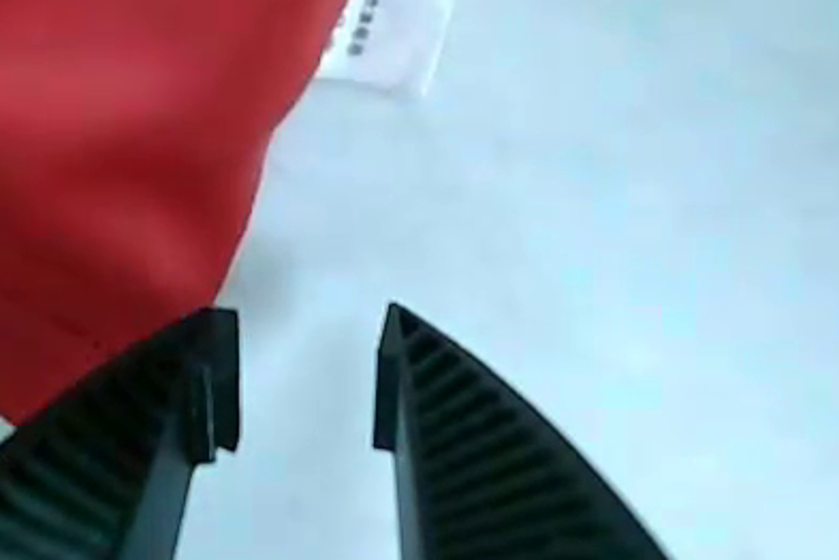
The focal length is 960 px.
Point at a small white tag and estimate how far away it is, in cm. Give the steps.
Location: (387, 37)
Edge pixels: (337, 23), (439, 53)
Size in pixels = √((439 − 337)² + (53 − 23)²) = 106 px
Physical size ≈ 1.4 cm
Distance = focal length × physical size ÷ size in pixels = 960 × 1.4 ÷ 106 = 12.7 cm
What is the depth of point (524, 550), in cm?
8.8
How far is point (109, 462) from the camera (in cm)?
10.0
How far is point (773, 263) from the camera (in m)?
0.141
